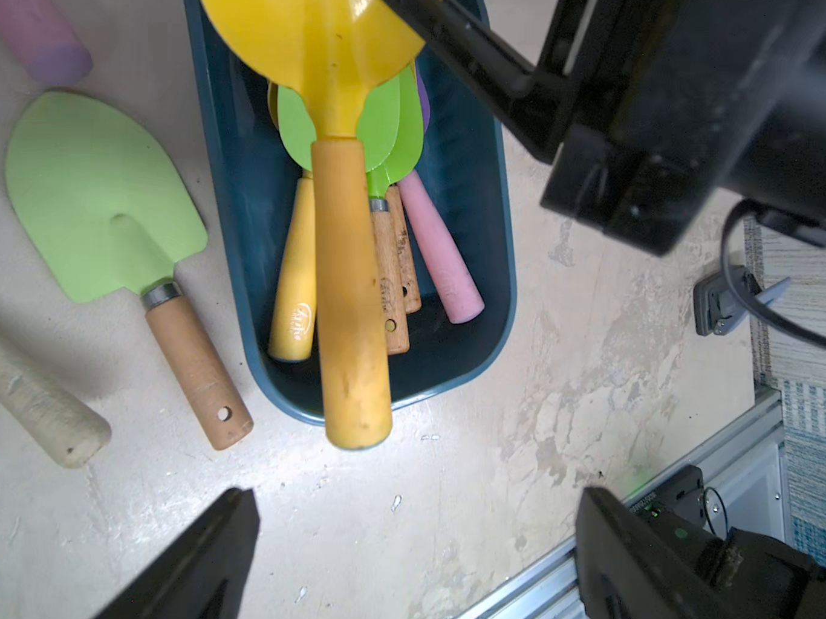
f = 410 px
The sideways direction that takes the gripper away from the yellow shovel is right.
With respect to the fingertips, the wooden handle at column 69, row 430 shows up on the left side of the frame.
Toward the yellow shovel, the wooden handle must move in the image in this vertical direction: up.
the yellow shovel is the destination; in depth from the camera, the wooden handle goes closer
